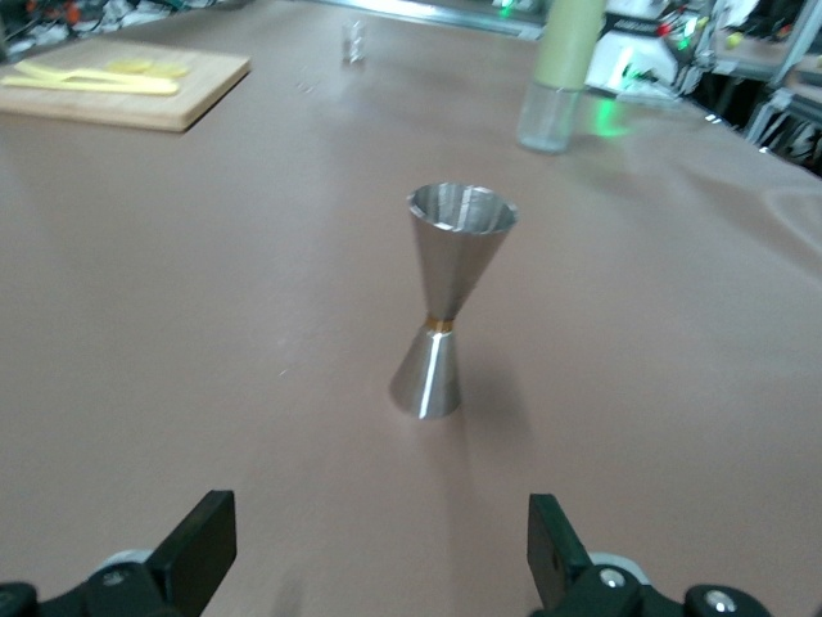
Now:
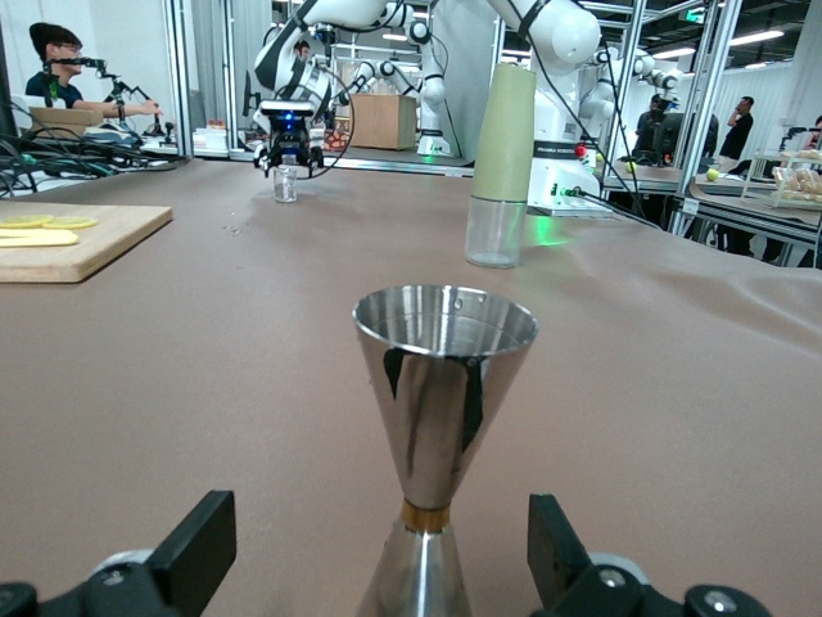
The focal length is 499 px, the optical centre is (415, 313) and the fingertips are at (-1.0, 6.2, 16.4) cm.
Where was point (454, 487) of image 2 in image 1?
[457, 308]
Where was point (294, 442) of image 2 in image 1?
[351, 278]
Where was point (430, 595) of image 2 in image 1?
[436, 372]
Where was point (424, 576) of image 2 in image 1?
[433, 359]
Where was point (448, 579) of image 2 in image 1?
[449, 366]
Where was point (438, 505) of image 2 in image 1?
[448, 315]
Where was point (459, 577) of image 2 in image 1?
[456, 370]
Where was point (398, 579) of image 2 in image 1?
[418, 359]
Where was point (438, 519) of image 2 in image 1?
[447, 324]
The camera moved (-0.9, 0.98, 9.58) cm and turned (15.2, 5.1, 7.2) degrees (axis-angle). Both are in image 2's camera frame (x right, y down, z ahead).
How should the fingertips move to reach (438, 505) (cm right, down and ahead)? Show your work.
Match in image 1: (448, 315)
Lens distortion: small
With the camera's turn undone = (448, 315) rotated by (-15.2, -5.1, -7.2) degrees = (412, 449)
Disparity in y = 449 - 505 = -56 px
Pixels from centre = 449 - 313 = 136 px
Depth = (focal length * move down - pixels from centre * move ahead) / disparity = (499 * 0.98 - 136 * 9.58) / (-56) = (489.02 - 1302.88) / (-56) = -813.86 / (-56) = 14.5 cm
Right of the camera = (x - centre x) * depth / focal length = (438 - 415) * 14.5 / 499 = 0.7 cm
Down from the camera = (y - centre y) * depth / focal length = (505 - 313) * 14.5 / 499 = 5.6 cm
From the fingertips = (right, down, depth) - fingertips = (0.7, 5.6, 14.5) - (-1.0, 6.2, 16.4) = (1.7, -0.6, -1.9) cm
Between the fingers? yes
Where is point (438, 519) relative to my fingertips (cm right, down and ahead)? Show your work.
Match in image 1: (447, 324)
Lens distortion: small
With the camera's turn undone = (447, 324) rotated by (-15.2, -5.1, -7.2) degrees = (413, 459)
Disparity in y = 459 - 519 = -60 px
Pixels from centre = 459 - 313 = 146 px
Depth = (focal length * move down - pixels from centre * move ahead) / disparity = (499 * 0.98 - 146 * 9.58) / (-60) = (489.02 - 1398.68) / (-60) = -909.66 / (-60) = 15.2 cm
Right of the camera = (x - centre x) * depth / focal length = (438 - 415) * 15.2 / 499 = 0.7 cm
Down from the camera = (y - centre y) * depth / focal length = (519 - 313) * 15.2 / 499 = 6.3 cm
From the fingertips = (right, down, depth) - fingertips = (0.7, 6.3, 15.2) - (-1.0, 6.2, 16.4) = (1.7, 0.1, -1.2) cm
Between the fingers? yes
